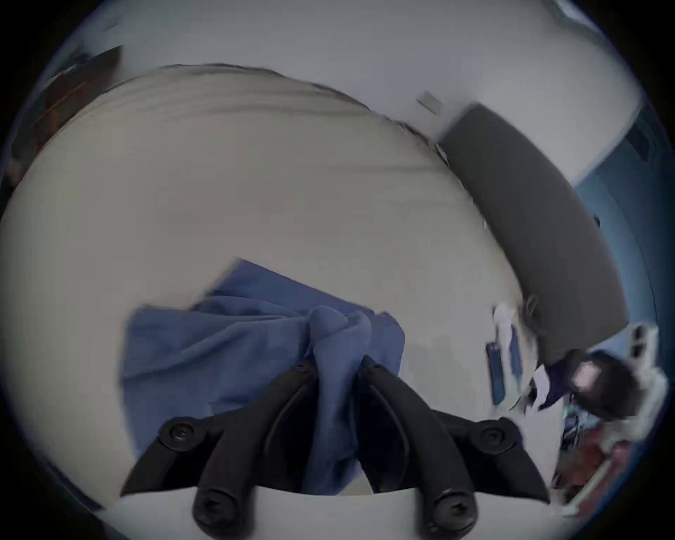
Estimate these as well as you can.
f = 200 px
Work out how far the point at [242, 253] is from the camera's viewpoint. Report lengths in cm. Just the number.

20.3

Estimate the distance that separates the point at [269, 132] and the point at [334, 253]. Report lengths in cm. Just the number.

29.9

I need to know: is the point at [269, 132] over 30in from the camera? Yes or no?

No

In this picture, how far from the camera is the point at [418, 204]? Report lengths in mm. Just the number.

465

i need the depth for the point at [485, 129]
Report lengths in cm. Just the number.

73.5

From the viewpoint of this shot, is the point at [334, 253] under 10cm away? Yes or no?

No

